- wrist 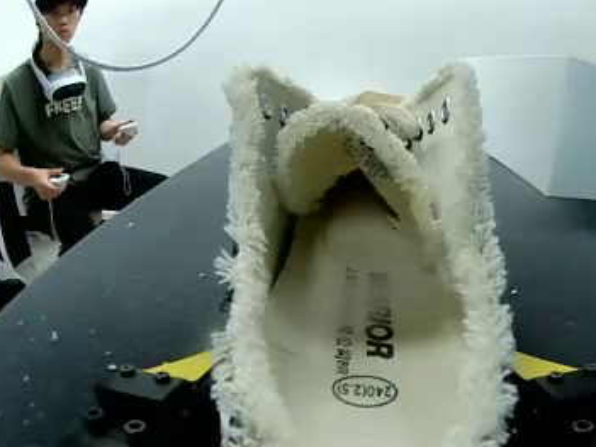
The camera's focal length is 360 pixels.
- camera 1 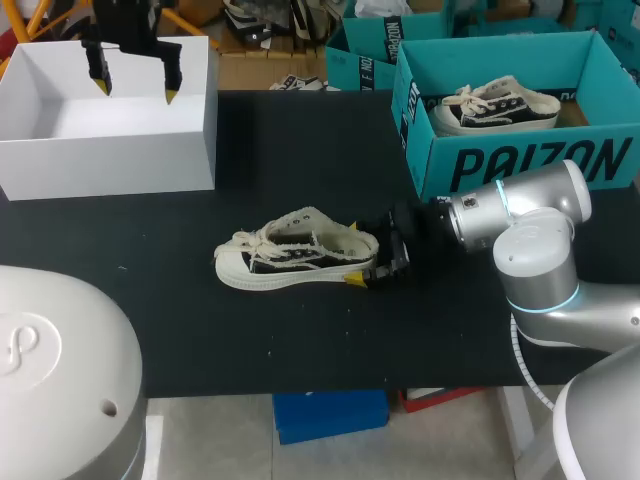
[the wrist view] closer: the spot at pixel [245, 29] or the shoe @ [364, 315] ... the shoe @ [364, 315]
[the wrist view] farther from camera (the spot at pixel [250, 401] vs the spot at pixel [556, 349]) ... the spot at pixel [556, 349]
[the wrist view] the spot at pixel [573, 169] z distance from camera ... 0.269 m
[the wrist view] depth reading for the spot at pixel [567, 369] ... 0.066 m
